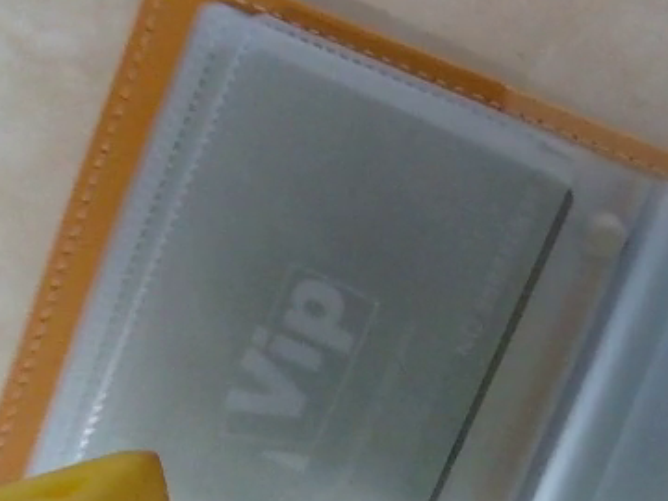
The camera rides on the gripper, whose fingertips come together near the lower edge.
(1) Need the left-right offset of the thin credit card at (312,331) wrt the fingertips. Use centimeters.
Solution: left 1.8 cm
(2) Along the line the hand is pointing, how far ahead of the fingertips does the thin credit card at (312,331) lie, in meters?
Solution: 0.024 m
